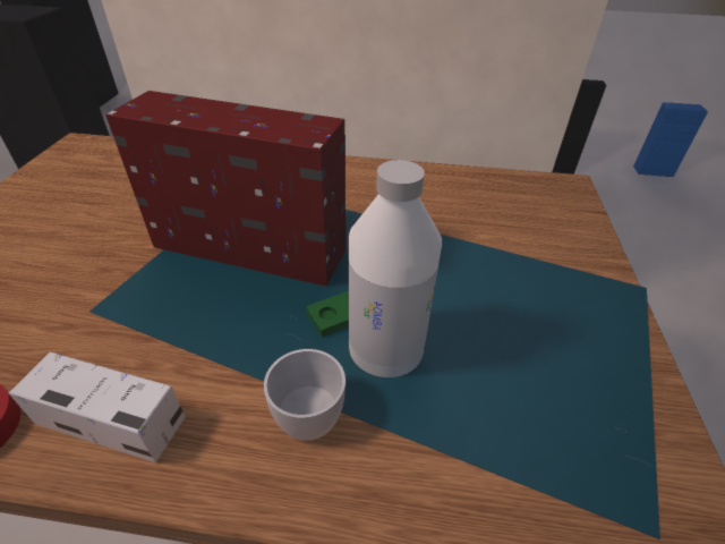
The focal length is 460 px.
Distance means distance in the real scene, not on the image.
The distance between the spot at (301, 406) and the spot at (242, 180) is 200 millimeters.
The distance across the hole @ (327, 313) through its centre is 17 millimeters.
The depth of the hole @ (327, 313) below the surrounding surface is 5 millimeters.
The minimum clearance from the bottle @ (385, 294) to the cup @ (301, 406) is 30 millimeters.
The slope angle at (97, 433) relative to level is 90 degrees.
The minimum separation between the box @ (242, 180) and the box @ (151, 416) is 169 millimeters.
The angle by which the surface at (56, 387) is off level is 0 degrees.
